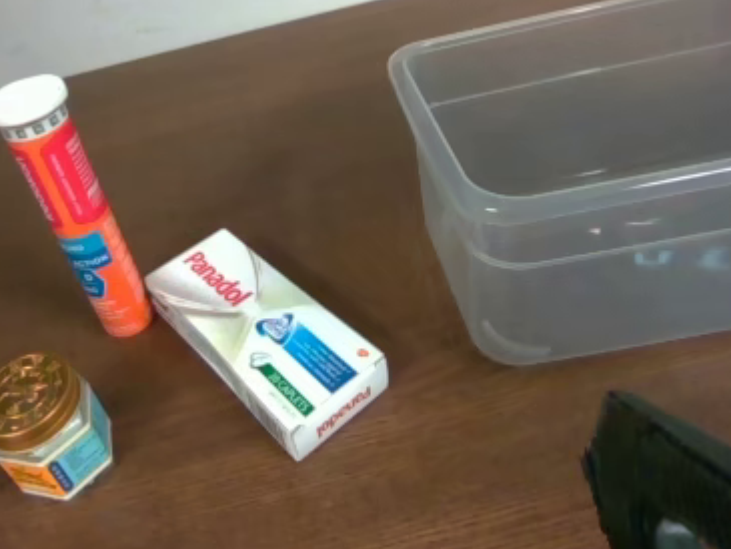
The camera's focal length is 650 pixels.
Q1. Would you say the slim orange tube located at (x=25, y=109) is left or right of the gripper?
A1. Left, judging by the image.

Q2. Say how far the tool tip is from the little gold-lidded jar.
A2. 179 mm in a straight line.

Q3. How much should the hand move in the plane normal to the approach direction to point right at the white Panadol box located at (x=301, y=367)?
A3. The gripper should go 8 mm right and 107 mm down.

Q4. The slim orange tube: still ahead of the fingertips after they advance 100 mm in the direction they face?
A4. yep

